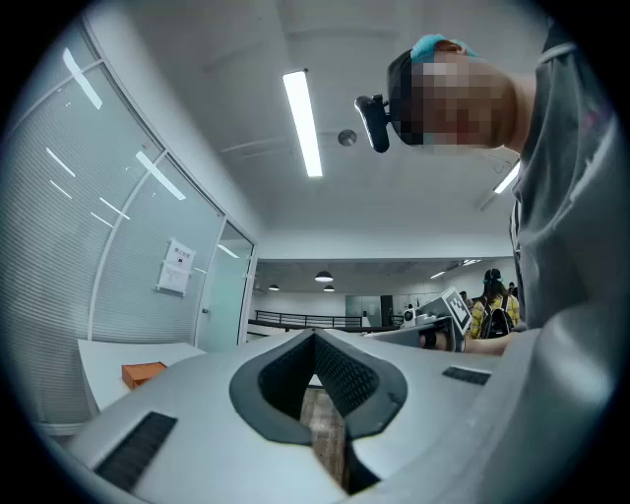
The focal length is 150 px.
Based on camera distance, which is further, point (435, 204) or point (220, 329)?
point (435, 204)

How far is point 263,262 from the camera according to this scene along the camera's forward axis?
2823mm

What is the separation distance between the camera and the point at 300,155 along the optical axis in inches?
88.99

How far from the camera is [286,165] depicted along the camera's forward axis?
246.8 centimetres

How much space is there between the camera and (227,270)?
6.606ft

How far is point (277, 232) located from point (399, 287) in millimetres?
5972

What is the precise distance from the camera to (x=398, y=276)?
642.4 cm

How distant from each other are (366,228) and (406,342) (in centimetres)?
274.2

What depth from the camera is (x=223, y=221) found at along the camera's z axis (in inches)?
71.33

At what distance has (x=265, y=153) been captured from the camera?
6.791ft

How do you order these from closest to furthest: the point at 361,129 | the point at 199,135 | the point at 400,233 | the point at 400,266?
1. the point at 199,135
2. the point at 361,129
3. the point at 400,233
4. the point at 400,266

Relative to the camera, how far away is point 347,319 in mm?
6131

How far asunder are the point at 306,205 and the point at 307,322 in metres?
4.977

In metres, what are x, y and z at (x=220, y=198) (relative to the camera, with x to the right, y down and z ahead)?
(-1.268, -0.706, 1.711)

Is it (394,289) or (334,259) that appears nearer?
(334,259)

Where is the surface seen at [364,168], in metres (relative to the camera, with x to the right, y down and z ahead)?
(0.904, -1.535, 2.476)

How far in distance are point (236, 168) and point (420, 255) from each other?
135.60 inches

